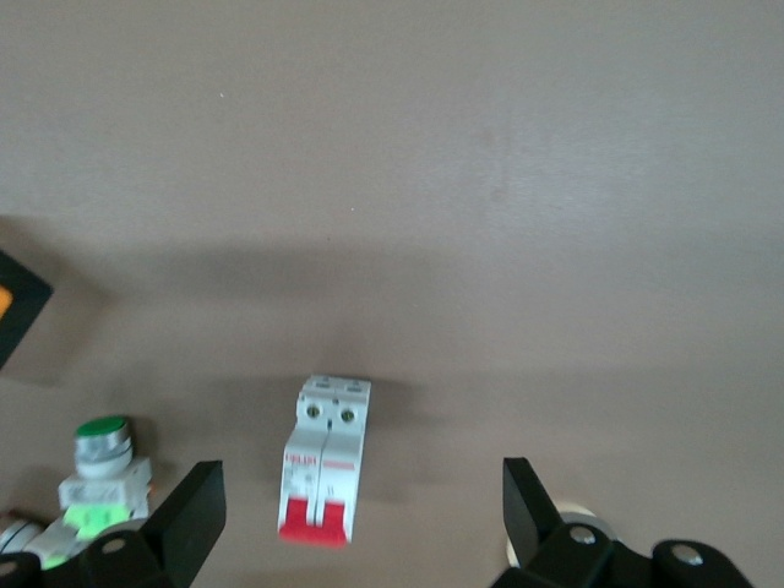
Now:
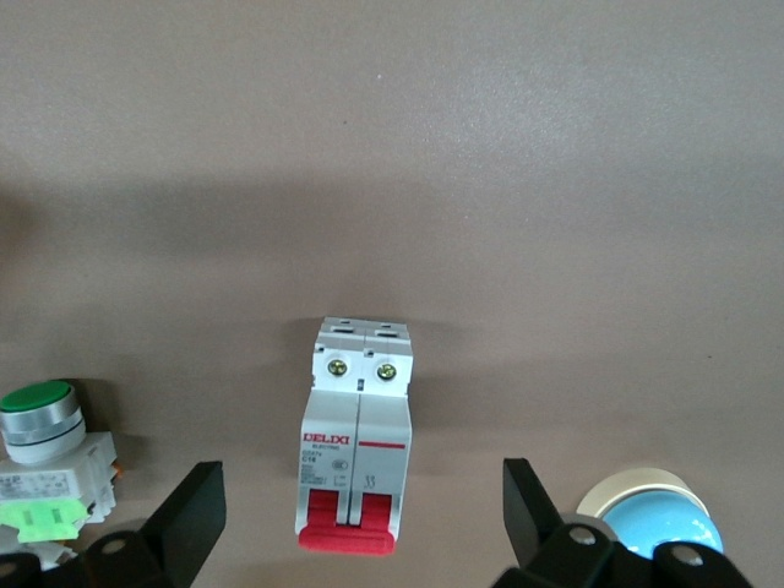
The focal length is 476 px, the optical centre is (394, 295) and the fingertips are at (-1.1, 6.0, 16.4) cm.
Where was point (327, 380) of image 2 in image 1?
[306, 420]
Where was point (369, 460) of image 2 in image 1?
[329, 476]
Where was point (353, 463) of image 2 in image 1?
[318, 478]
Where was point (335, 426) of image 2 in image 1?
[307, 450]
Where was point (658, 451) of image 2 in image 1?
[572, 488]
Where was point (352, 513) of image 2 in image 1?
[317, 515]
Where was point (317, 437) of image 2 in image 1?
[295, 458]
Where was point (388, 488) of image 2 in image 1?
[343, 496]
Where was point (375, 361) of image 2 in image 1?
[340, 408]
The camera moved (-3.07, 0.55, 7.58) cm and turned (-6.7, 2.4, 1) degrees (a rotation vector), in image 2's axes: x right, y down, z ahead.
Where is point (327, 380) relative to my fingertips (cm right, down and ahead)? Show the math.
Match in image 1: (306, 420)
Lens distortion: small
Corrected for the turn = (306, 420) rotated by (6.7, -2.4, -1) degrees = (289, 364)
Shift in x = 289 - 327 = -38 px
Pixels from centre = 289 - 394 = -105 px
Depth = (focal length × move right - pixels from centre × move ahead) / shift = (476 × (-3.07) - (-105) × 7.58) / (-38) = (-1461.32 - (-795.9)) / (-38) = -665.42 / (-38) = 17.5 cm
Right of the camera = (x - centre x) × depth / focal length = (327 - 394) × 17.5 / 476 = -2.5 cm
Down from the camera = (y - centre y) × depth / focal length = (380 - 295) × 17.5 / 476 = 3.1 cm
From the fingertips = (right, down, depth) - fingertips = (-2.5, 3.1, 17.5) - (-1.1, 6.0, 16.4) = (-1.4, -2.9, 1.1) cm
Between the fingers? no
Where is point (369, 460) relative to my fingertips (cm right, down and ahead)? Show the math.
Match in image 1: (329, 476)
Lens distortion: small
Corrected for the turn = (329, 476) rotated by (6.7, -2.4, -1) degrees = (314, 417)
Shift in x = 314 - 369 = -55 px
Pixels from centre = 314 - 394 = -80 px
Depth = (focal length × move right - pixels from centre × move ahead) / shift = (476 × (-3.07) - (-80) × 7.58) / (-55) = (-1461.32 - (-606.4)) / (-55) = -854.92 / (-55) = 15.5 cm
Right of the camera = (x - centre x) × depth / focal length = (369 - 394) × 15.5 / 476 = -0.8 cm
Down from the camera = (y - centre y) × depth / focal length = (460 - 295) × 15.5 / 476 = 5.4 cm
From the fingertips = (right, down, depth) - fingertips = (-0.8, 5.4, 15.5) - (-1.1, 6.0, 16.4) = (0.3, -0.6, -0.9) cm
Between the fingers? yes
